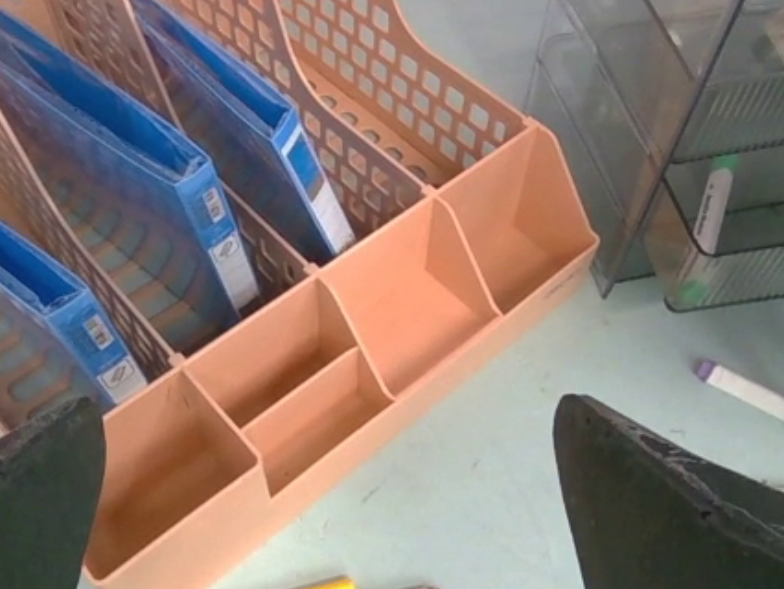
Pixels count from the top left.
**What is the distance that the fingertips are from the purple-ended marker seen at (x=759, y=396)?**
383 mm

